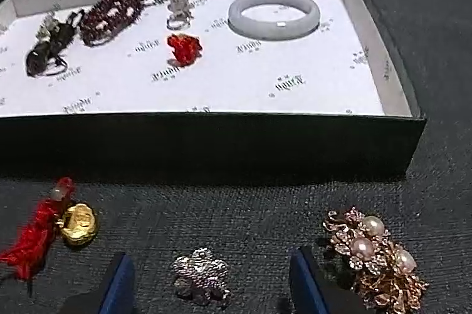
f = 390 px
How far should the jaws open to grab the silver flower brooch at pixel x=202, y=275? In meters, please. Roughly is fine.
~0.02 meters

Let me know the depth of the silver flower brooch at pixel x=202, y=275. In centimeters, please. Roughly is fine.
~13 centimeters

